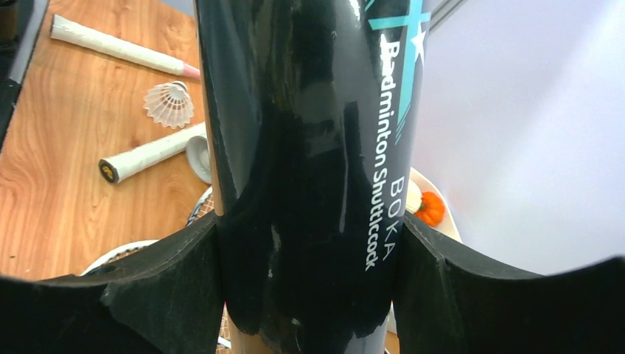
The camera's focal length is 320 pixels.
Operator: Suppose a bug flipped the camera feed horizontally. Would the tube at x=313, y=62 then show up to the left or right of the shuttlecock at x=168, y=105?
Robot: left
Operator: In a re-render with exponential distance fog, which would show stronger contrast, the tube or the shuttlecock?
Robot: the tube
Operator: Suppose the lens is sharp at the distance of the shuttlecock. Is the tube blurry from being behind the focus or in front of the focus?
Robot: in front of the focus
Operator: To line the shuttlecock up vertically with the tube in the picture, must the shuttlecock slide to the right?
Robot: yes
Operator: If the robot kept only the right half of the image, would the white racquet handle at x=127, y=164 still be visible?
Robot: no
Operator: Would the test x < width / 2 evaluate to true for the white racquet handle?
Robot: yes
